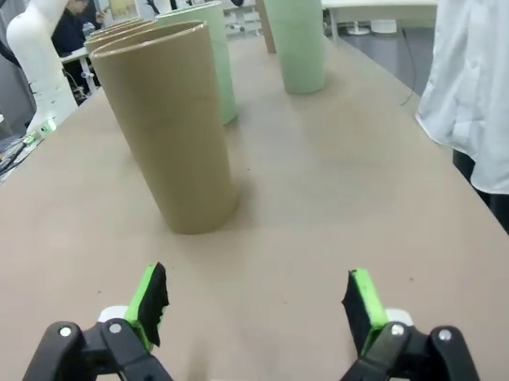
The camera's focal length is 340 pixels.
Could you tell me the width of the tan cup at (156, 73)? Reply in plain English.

About 0.071 m across.

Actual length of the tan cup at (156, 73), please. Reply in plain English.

0.173 m.

